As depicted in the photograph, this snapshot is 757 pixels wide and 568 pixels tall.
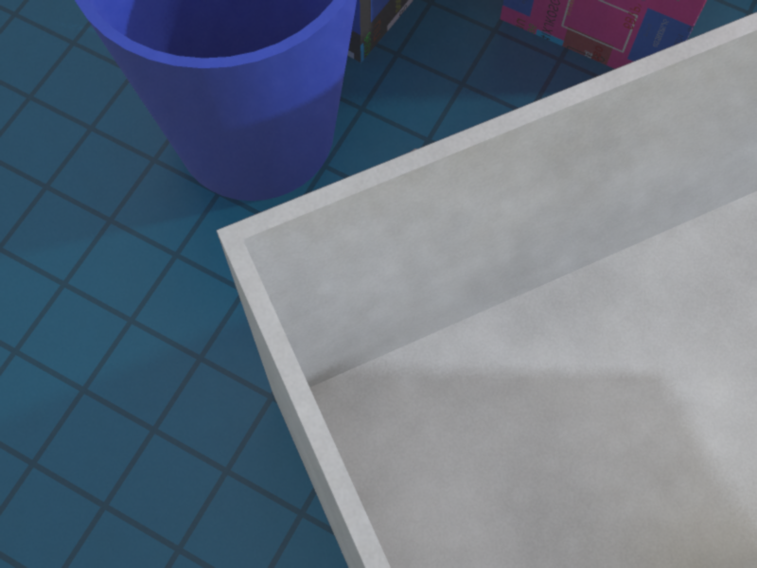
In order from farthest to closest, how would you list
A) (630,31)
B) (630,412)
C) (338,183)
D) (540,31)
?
(540,31) → (630,31) → (630,412) → (338,183)

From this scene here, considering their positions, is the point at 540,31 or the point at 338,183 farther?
the point at 540,31

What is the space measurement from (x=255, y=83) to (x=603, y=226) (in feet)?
0.37

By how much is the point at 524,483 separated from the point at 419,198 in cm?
11.7

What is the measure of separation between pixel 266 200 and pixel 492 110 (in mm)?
88

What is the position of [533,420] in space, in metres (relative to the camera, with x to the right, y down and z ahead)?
(0.048, 0.043, 0.303)

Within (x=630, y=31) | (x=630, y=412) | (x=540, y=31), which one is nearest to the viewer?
(x=630, y=412)

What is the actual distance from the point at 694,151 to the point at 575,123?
6.8 cm

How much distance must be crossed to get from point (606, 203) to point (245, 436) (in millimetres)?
131

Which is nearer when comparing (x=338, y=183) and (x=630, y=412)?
(x=338, y=183)

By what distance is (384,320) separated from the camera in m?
0.28

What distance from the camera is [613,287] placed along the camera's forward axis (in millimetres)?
320

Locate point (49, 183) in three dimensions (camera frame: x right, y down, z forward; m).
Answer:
(-0.114, -0.035, 0.337)

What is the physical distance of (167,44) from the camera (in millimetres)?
319

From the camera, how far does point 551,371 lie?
30.9cm

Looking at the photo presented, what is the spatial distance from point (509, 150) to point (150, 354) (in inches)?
5.94

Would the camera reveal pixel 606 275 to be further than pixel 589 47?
No

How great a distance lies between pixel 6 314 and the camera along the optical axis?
0.32 meters

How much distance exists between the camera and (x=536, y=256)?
0.29 metres

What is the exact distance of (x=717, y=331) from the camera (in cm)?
31.5

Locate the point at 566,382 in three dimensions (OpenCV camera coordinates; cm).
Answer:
(6.0, 3.1, 30.8)

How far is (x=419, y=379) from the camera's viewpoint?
30.8 centimetres

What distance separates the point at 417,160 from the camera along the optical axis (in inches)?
8.06
